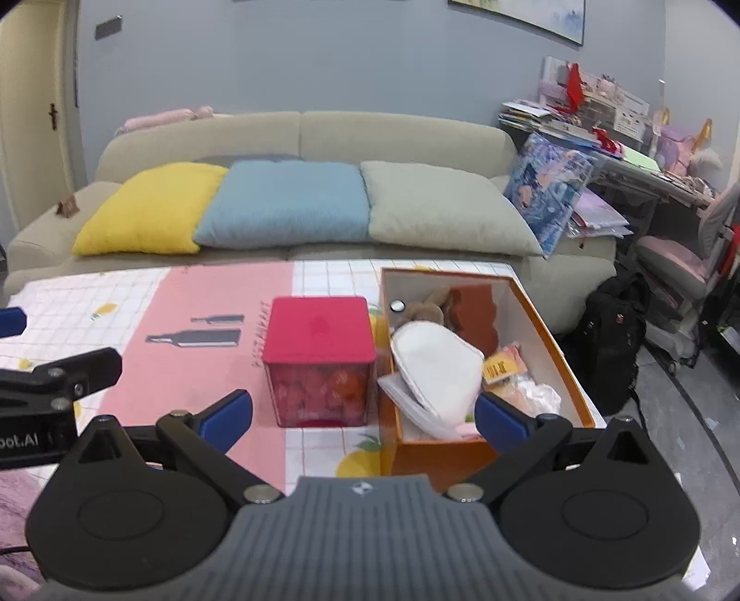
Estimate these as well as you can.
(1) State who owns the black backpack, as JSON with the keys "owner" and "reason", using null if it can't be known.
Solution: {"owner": null, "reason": "The photo doesn't show who owns the backpack."}
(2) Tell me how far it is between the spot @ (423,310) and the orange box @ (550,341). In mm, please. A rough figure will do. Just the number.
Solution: 172
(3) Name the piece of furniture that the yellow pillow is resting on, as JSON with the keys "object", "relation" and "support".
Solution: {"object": "yellow pillow", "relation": "on", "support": "sofa"}
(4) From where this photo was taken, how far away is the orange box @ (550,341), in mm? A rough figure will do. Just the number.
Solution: 396
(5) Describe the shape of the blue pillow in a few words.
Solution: roughly rectangular
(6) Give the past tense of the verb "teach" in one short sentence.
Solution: The past tense of "teach" is "taught".
